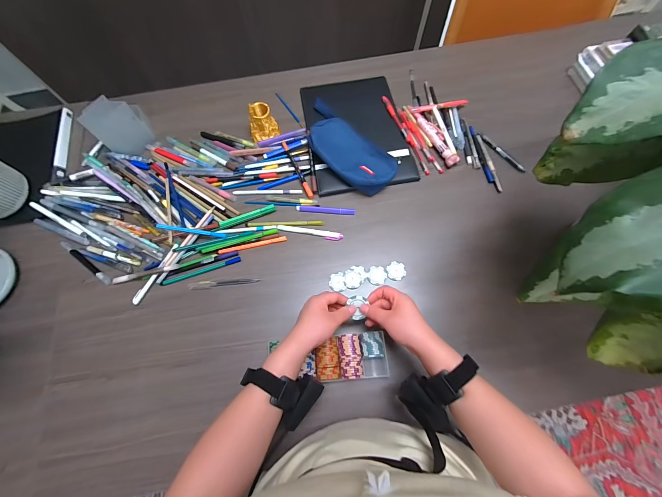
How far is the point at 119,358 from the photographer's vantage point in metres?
0.512

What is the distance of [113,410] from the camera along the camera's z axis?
48.8 cm

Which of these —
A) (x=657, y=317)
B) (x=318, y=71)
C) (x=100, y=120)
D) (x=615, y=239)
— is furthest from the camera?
(x=318, y=71)

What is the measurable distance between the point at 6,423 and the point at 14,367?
3.85 inches

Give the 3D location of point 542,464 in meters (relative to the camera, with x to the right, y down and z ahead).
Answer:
(0.217, 0.221, 0.288)

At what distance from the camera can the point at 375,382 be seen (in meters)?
0.502

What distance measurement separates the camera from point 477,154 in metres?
0.651

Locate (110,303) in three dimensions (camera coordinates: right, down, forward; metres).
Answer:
(-0.433, 0.108, 0.551)

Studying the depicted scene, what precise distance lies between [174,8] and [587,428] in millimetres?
2499

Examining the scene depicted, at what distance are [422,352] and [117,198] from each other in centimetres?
70.0

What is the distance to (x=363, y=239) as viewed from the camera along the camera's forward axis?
23.15 inches

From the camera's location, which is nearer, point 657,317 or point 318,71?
point 657,317

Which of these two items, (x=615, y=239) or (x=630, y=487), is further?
(x=630, y=487)

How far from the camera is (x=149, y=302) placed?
1.821 ft

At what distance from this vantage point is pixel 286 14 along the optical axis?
146.6 centimetres

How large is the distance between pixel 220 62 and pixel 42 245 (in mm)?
1393

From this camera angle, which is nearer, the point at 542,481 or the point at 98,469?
the point at 542,481

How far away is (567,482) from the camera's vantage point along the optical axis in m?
0.274

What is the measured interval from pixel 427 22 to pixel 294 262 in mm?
1638

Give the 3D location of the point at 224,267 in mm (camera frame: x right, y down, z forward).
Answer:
(-218, 39, 577)

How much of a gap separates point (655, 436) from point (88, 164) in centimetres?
202.6

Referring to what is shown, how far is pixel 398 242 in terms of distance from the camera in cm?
58.3

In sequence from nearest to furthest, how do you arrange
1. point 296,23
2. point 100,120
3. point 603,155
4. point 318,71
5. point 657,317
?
point 657,317 → point 603,155 → point 100,120 → point 318,71 → point 296,23
